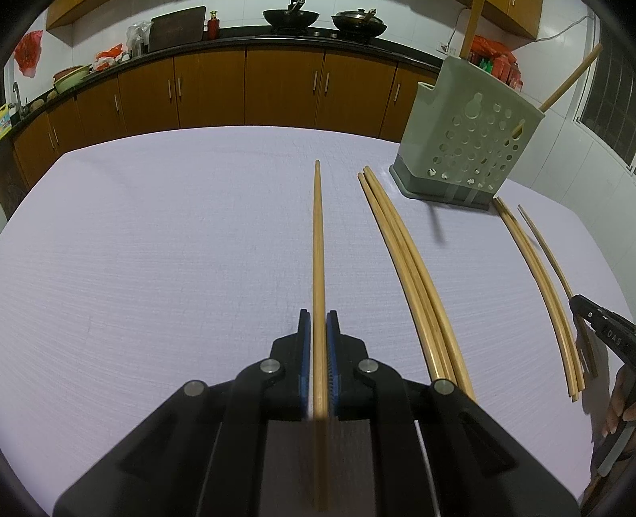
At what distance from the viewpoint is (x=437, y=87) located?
149mm

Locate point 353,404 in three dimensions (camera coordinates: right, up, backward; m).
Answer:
(0.011, -0.044, -0.064)

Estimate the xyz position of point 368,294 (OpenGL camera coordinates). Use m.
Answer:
(0.032, -0.023, -0.150)

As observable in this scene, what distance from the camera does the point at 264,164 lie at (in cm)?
22.9

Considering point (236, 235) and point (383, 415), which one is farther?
point (236, 235)

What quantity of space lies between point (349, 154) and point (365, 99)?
1.131 meters

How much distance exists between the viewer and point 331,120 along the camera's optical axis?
3.901ft

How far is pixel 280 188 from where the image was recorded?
20.5 centimetres

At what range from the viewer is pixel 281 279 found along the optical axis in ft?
0.487

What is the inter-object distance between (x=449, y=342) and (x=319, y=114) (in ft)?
4.328

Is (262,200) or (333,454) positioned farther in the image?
(262,200)

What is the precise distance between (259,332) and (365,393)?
7.5 centimetres

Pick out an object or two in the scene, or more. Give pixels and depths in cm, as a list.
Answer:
- table [157, 258]: 14.4 cm

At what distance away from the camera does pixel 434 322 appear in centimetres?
13.8

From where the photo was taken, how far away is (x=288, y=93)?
41.07 inches

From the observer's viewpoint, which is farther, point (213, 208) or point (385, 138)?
point (385, 138)

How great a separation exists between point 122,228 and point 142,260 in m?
0.050

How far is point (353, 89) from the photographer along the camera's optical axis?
41.44 inches
